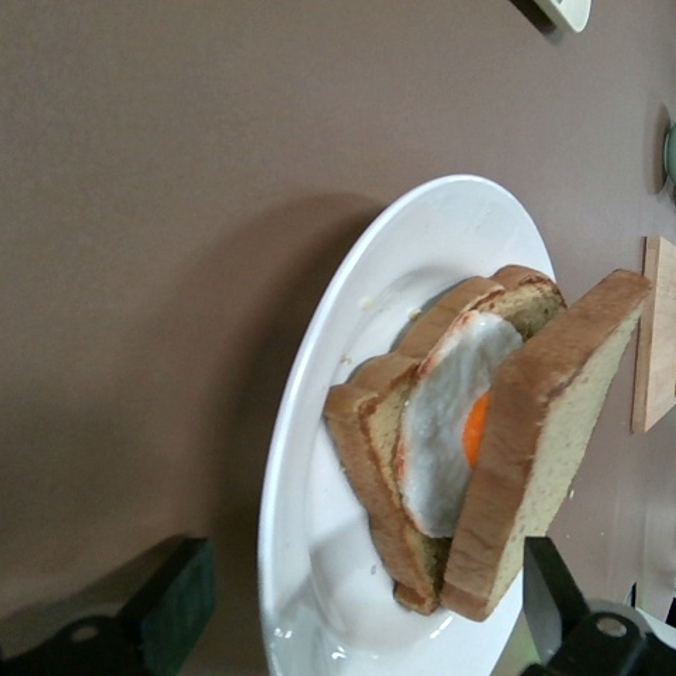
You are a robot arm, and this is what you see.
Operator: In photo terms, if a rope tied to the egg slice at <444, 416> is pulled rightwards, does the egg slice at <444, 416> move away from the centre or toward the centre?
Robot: away from the centre
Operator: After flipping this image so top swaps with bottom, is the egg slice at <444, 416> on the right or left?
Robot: right
